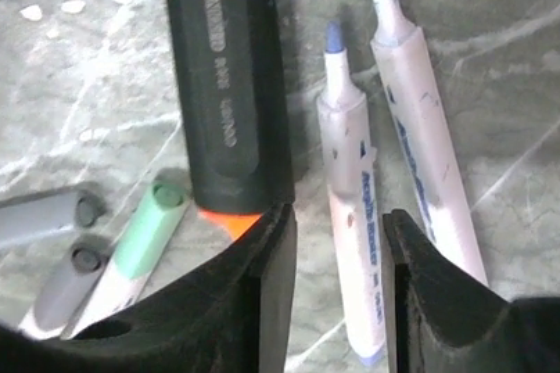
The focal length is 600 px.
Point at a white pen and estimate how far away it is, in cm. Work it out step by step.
Position in the image: (397, 43)
Edges: (397, 129), (443, 116)
Apparent size = √((443 − 397)² + (129 − 116)²) = 48 px
Physical size ≈ 1.2 cm
Distance from the camera = focal length × physical size / apparent size = 600 × 1.2 / 48 = 15.0 cm
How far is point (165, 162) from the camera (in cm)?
17.0
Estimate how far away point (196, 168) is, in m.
0.154
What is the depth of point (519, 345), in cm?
3.3
